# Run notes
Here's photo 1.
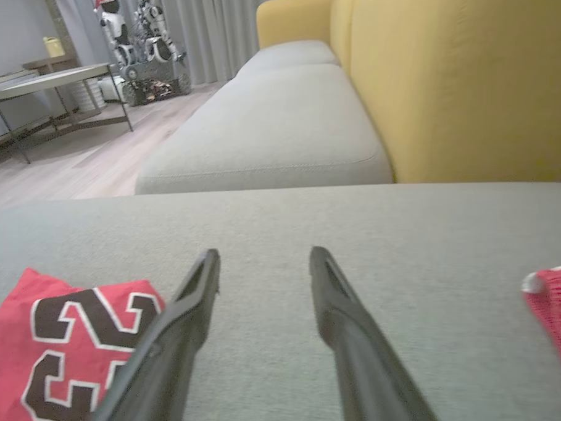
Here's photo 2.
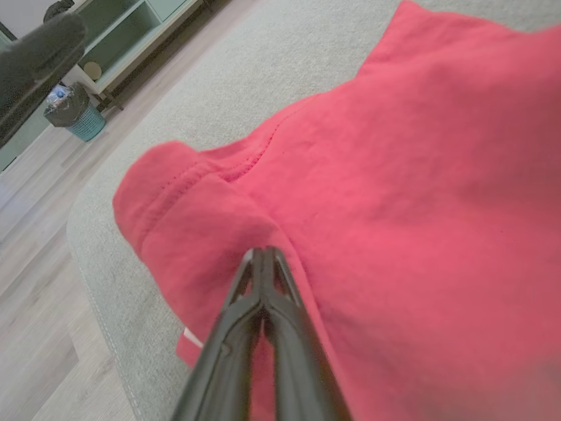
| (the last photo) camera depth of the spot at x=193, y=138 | 28 centimetres |
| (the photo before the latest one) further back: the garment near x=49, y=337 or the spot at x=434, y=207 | The spot at x=434, y=207 |
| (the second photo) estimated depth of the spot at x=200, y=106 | 32 centimetres |
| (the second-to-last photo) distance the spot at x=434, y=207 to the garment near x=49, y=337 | 38 centimetres |
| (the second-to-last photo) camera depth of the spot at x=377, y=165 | 61 centimetres |
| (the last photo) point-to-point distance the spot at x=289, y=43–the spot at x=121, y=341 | 30 centimetres |
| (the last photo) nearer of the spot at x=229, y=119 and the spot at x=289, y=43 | The spot at x=229, y=119 |
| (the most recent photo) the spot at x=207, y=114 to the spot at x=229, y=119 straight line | 5 centimetres |
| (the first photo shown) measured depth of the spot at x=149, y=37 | 305 centimetres |
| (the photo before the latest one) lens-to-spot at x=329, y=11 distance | 243 centimetres |
